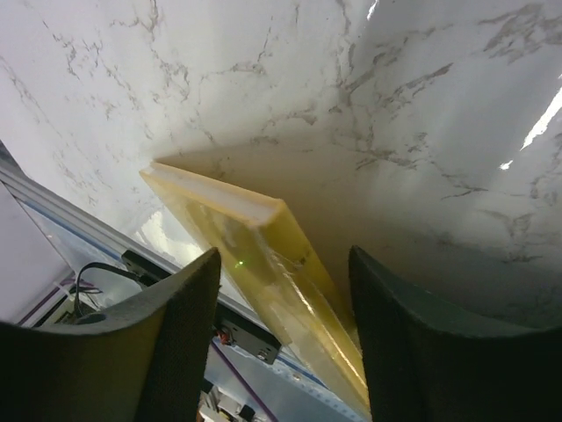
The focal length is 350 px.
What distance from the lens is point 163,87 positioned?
0.548ft

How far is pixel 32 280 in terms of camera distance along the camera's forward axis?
0.562 metres

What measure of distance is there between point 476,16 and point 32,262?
0.659m

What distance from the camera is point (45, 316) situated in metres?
0.587

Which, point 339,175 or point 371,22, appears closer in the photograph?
point 371,22

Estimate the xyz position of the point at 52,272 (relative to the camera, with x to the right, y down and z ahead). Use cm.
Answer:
(-40.7, 10.6, 59.3)

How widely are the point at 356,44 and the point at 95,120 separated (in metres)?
0.185

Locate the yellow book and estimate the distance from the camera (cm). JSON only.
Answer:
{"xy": [264, 256], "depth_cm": 13.0}

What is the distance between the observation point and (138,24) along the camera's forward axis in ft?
0.481

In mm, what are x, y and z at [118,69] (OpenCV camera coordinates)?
(-85, -73, 174)

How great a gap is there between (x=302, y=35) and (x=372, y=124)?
39mm

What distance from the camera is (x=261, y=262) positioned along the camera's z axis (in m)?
0.140

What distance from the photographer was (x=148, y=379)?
2.86 inches

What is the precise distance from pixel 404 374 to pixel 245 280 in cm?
12.2

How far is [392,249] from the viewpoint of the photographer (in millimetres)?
169

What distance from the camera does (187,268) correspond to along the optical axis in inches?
4.77

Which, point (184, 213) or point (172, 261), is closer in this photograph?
point (184, 213)

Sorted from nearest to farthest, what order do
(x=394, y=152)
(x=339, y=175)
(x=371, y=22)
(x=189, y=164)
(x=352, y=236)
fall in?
(x=371, y=22)
(x=394, y=152)
(x=339, y=175)
(x=352, y=236)
(x=189, y=164)
